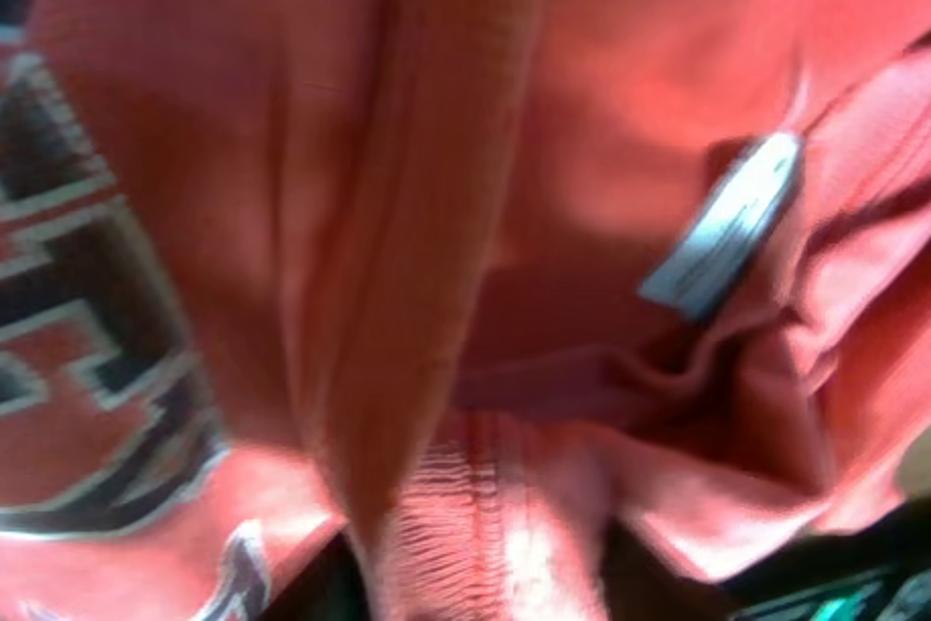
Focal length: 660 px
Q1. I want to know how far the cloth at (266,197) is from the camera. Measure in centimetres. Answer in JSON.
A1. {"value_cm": 7.6}

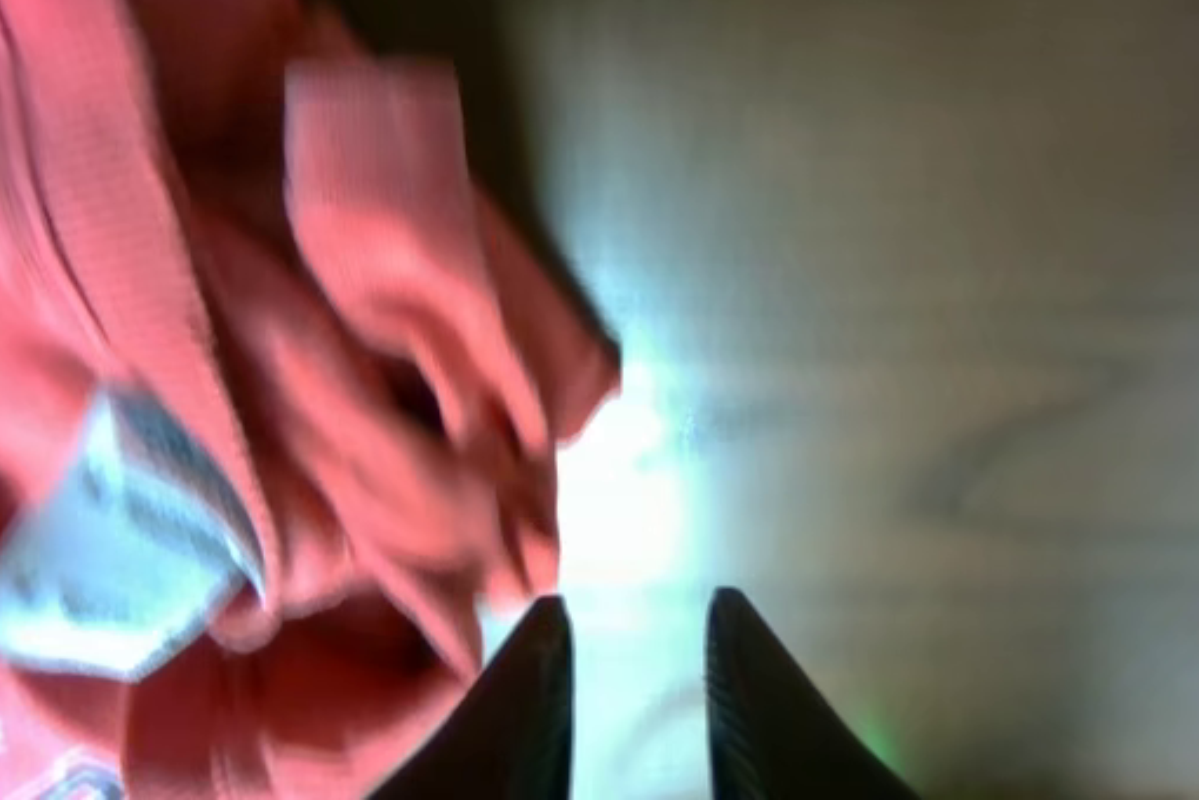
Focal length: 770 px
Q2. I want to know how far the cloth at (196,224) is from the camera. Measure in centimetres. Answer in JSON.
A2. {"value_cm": 10.8}

